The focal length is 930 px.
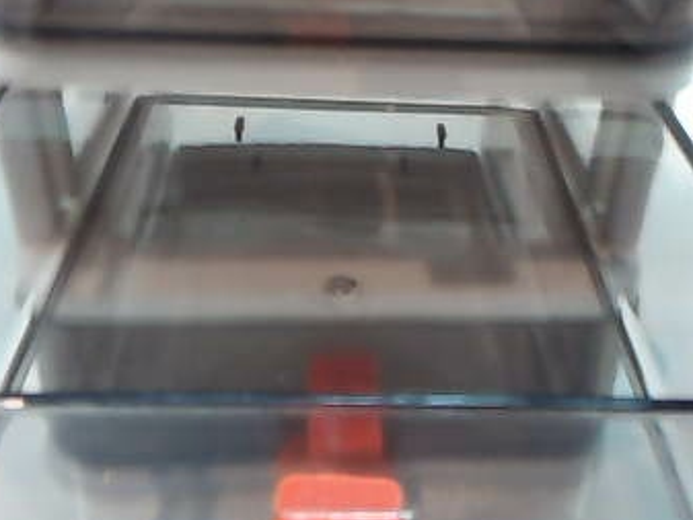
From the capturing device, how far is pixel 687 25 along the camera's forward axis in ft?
0.536

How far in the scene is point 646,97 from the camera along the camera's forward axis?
169 mm

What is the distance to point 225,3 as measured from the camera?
159 millimetres

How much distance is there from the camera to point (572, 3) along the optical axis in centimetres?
16.1
